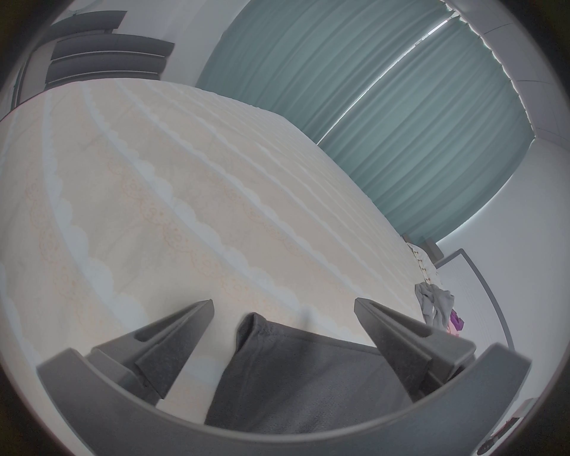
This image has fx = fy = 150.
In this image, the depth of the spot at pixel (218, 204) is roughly 14.4 cm.
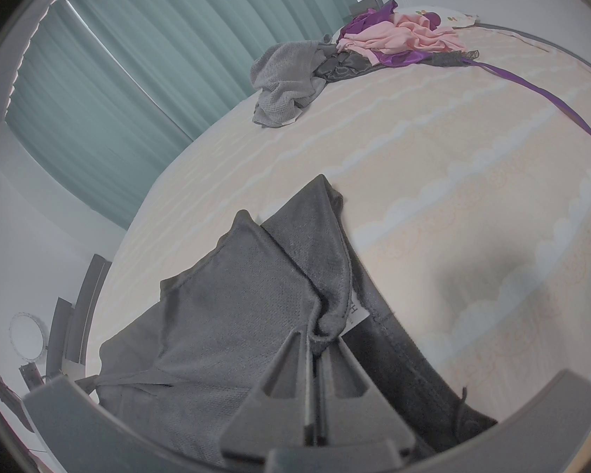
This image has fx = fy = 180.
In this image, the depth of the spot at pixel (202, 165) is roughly 44.3 cm.
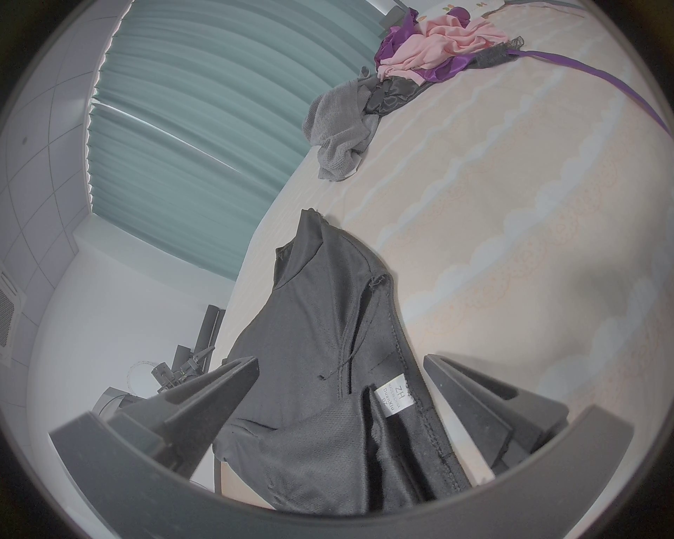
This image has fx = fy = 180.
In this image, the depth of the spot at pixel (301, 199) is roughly 51.4 cm.
